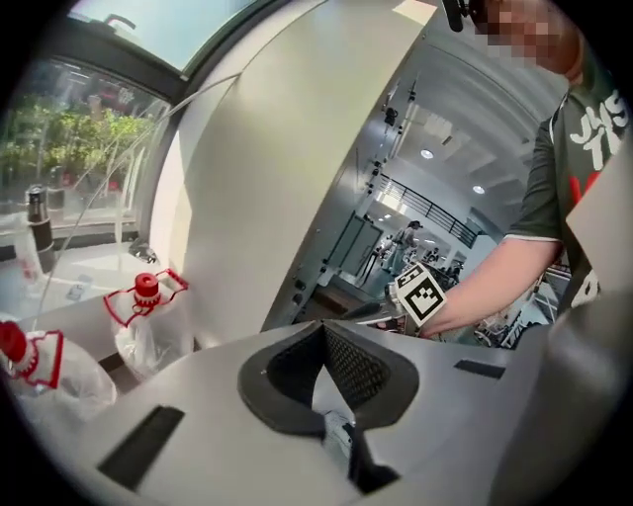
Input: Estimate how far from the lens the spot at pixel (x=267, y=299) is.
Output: Its depth is about 29.1 cm.
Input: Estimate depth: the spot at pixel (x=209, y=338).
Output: 37.9 cm or so.
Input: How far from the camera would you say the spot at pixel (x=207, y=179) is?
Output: Looks like 28.3 cm.
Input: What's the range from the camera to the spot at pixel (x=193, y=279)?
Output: I'd estimate 34.9 cm.
